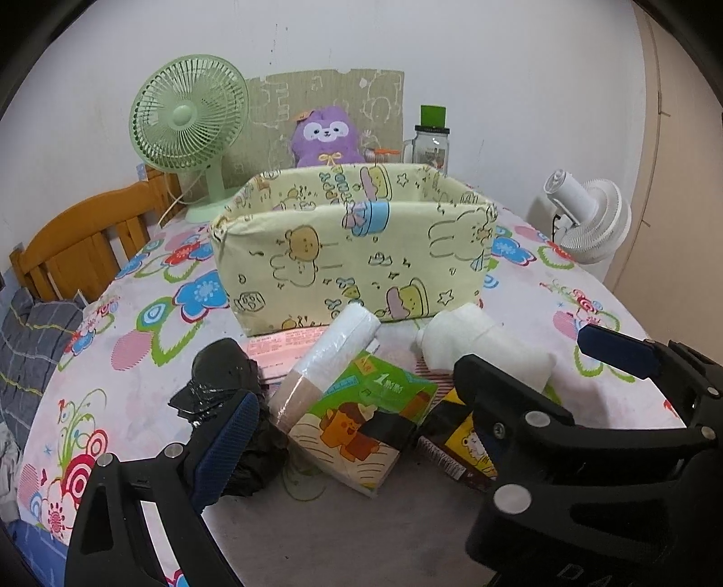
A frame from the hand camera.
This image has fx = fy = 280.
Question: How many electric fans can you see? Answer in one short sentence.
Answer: I can see two electric fans.

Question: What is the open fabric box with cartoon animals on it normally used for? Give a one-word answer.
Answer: Storage

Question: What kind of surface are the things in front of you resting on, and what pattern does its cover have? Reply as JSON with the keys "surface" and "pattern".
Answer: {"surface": "table", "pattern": "floral"}

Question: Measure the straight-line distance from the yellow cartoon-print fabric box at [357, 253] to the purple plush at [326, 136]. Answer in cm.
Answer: 42.8 centimeters

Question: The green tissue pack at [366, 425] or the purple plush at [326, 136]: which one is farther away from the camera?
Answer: The purple plush

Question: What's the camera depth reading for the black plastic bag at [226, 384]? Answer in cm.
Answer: 13.6 centimeters

